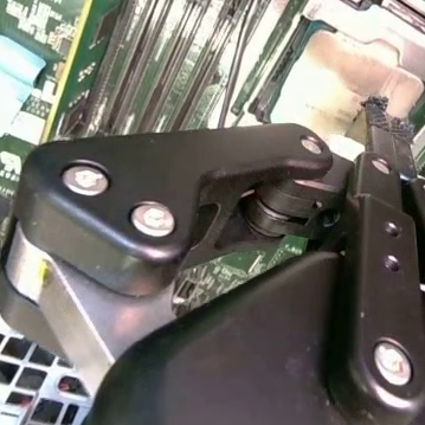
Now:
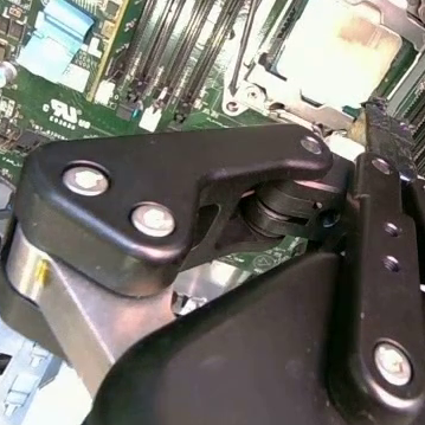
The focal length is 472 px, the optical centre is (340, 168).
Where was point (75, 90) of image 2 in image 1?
[28, 142]
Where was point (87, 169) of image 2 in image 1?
on the gripper
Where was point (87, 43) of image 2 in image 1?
[39, 87]
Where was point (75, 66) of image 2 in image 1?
[26, 114]
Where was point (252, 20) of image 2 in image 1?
[240, 61]
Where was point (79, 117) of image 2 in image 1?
hidden
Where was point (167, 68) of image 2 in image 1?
[138, 116]
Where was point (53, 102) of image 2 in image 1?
[3, 155]
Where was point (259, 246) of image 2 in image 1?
on the gripper
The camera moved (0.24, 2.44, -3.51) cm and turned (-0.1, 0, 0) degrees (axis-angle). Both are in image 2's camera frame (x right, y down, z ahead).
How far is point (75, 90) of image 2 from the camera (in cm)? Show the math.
Same point in image 1: (28, 142)
Lens distortion: small
Corrected for the turn = (28, 142) rotated by (0.1, 0, 0) degrees = (28, 141)
Shift in y = 141 − 90 = 51 px
Pixels from centre = 141 − 168 = -27 px
Depth = (focal length × move down − pixels from centre × move ahead) ÷ shift = (472 × 2.44 − (-27) × (-3.51)) ÷ 51 = (1151.68 − 94.77) ÷ 51 = 1056.91 ÷ 51 = 20.7 cm
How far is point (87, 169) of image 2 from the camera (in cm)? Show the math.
Same point in image 1: it moves with the camera, so can't triangulate
Estimated depth ≈ 7.2 cm
